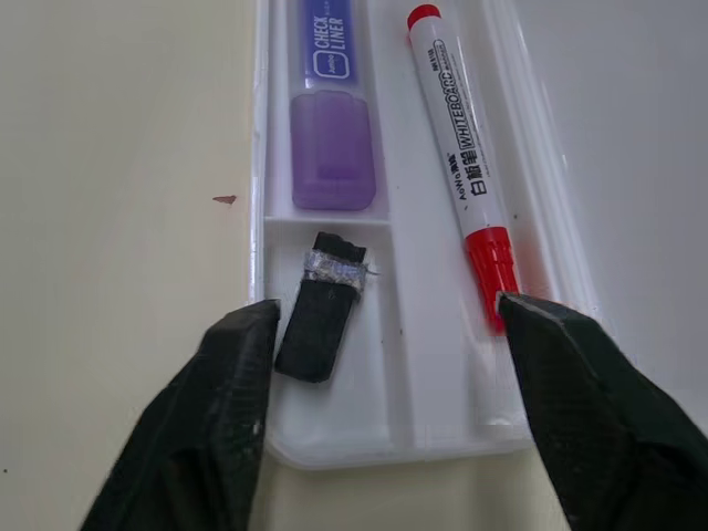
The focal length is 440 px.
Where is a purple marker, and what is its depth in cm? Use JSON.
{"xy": [330, 127], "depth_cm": 14.1}
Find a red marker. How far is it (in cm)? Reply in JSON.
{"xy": [436, 49], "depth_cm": 16.5}
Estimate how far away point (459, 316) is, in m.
0.14
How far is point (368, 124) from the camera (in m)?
0.15
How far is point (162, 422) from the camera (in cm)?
6.3
